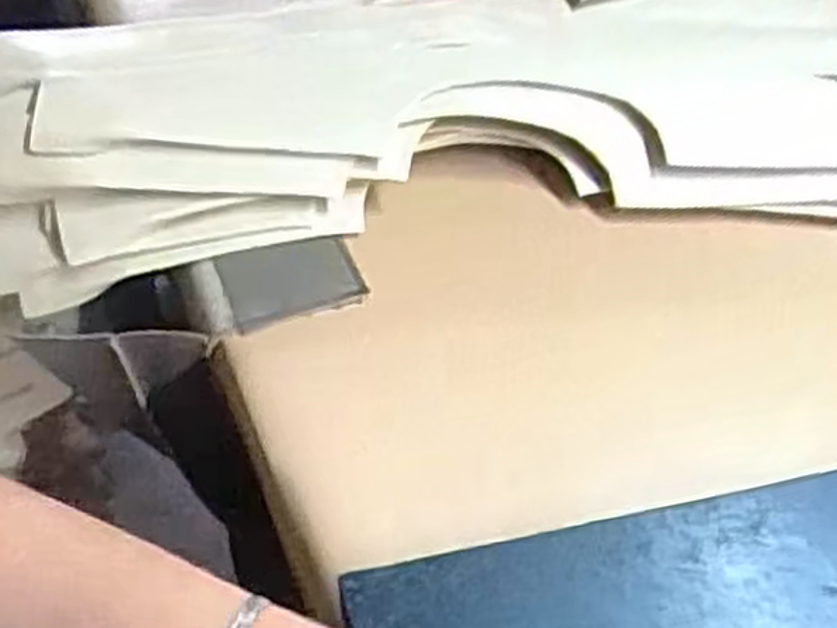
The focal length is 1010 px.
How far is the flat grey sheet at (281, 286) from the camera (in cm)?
46.1
